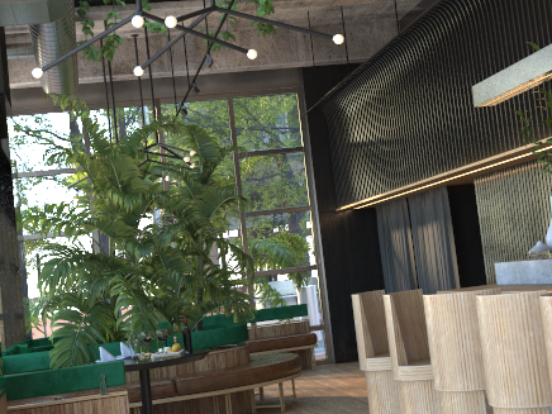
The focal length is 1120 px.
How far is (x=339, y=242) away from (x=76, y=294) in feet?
16.8

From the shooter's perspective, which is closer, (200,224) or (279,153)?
(200,224)

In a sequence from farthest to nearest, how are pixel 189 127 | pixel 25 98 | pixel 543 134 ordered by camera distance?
1. pixel 25 98
2. pixel 189 127
3. pixel 543 134

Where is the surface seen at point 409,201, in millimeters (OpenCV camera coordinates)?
(1616, -63, 13513)

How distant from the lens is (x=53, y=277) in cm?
1061

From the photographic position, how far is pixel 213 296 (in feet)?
39.8

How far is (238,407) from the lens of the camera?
427 inches

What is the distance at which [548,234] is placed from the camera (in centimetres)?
718

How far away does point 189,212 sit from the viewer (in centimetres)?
1153

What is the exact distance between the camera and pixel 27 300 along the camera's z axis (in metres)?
11.2

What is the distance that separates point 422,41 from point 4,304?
4618 millimetres

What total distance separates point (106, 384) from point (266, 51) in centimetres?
762

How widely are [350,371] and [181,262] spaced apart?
136 inches

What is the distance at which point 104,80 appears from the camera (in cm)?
1400

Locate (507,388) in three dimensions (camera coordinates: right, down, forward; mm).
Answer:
(979, 764, 4731)

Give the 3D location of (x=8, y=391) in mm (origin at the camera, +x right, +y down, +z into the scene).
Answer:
(-1761, 1217, 7619)

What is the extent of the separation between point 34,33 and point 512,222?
4.60 meters

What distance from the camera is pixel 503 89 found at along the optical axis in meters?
7.32

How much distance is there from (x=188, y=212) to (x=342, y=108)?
358cm

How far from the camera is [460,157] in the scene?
10.2 metres

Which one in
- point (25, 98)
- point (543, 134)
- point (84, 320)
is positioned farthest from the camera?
point (25, 98)

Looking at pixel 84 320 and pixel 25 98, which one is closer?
pixel 84 320
